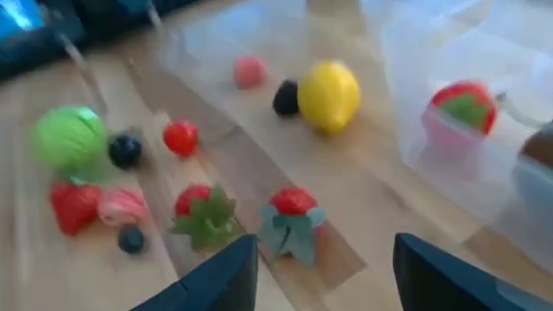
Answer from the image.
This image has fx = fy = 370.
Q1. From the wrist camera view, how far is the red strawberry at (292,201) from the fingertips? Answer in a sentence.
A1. The red strawberry at (292,201) is 81 millimetres away.

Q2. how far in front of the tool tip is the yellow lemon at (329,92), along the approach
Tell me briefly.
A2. Around 149 millimetres forward.

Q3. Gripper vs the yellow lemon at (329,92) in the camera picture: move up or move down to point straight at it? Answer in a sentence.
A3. Move up in the image.

